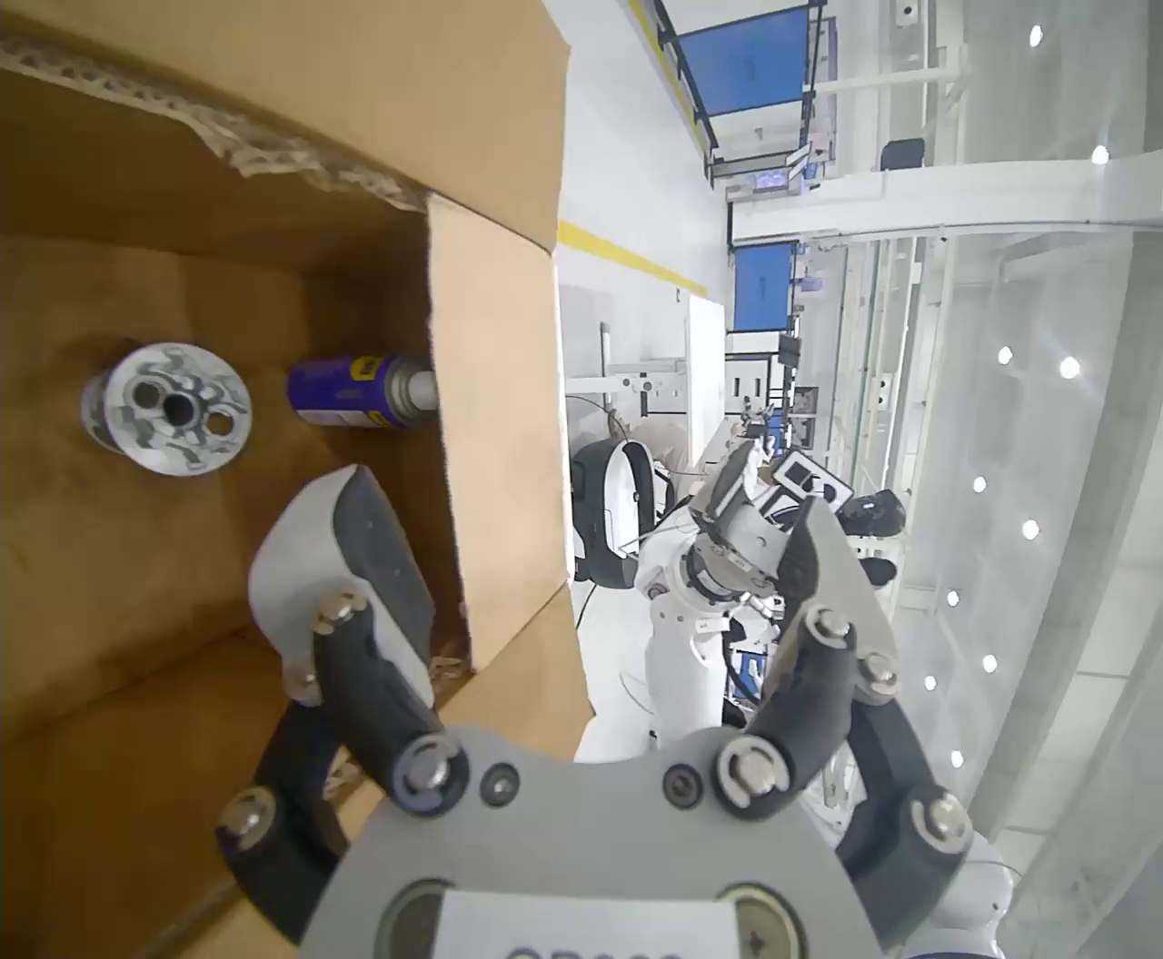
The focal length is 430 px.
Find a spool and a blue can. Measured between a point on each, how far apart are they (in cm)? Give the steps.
Spool: at (167, 420), depth ~ 18.7 cm
Blue can: at (353, 392), depth ~ 24.6 cm
Offset in the image plane ~ 6.0 cm
Depth offset = 24.6 - 18.7 = 5.9 cm
Distance = sqrt(offset in the image plane**2 + depth offset**2) = sqrt(6.0**2 + 5.9**2) = 8.4 cm
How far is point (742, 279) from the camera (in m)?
6.646
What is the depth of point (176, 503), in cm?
22.7
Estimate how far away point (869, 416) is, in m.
6.318
